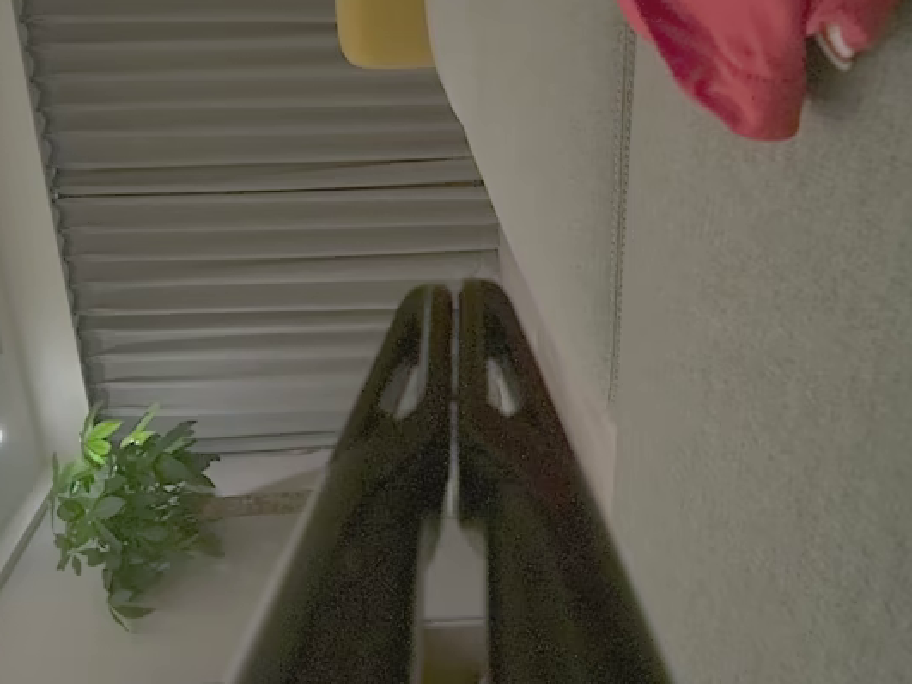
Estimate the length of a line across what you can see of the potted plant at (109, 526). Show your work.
Actual size ≈ 72.1 cm
Endpoints: (61, 567), (198, 451)
Size in the image = sqrt((198 - 61)^2 + (567 - 451)^2) = 180 px
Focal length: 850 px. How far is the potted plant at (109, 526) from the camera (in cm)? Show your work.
Depth = focal length * actual size / size in the image = 850 * 72.1 / 180 = 340.5 cm
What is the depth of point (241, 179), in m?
3.85
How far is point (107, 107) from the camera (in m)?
3.71
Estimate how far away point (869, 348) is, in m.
0.19
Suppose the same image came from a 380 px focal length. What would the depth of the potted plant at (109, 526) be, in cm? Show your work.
Depth = focal length * actual size / size in the image = 380 * 72.1 / 180 = 152.2 cm
